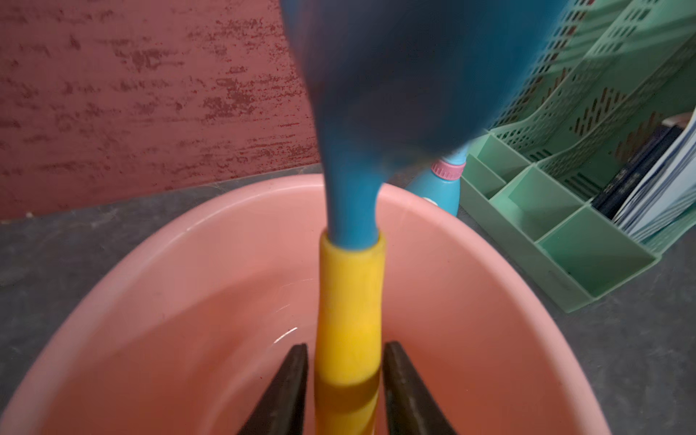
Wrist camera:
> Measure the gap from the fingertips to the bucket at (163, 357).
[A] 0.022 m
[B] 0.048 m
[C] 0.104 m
C
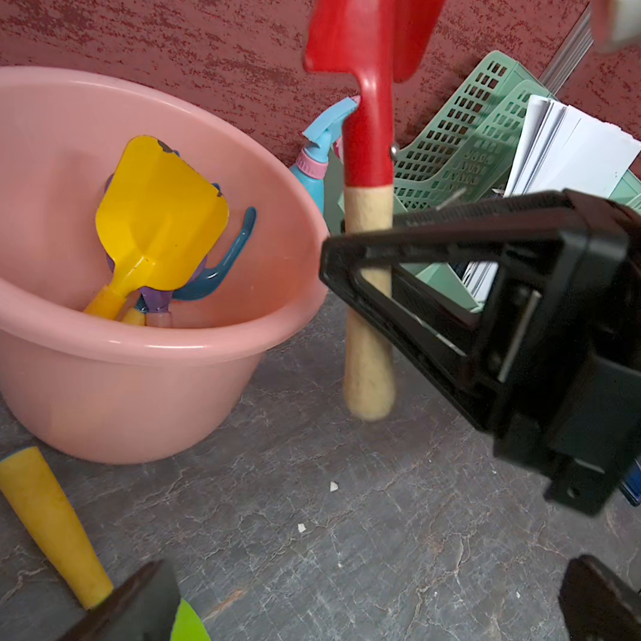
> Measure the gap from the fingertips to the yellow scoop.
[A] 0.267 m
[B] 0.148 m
A
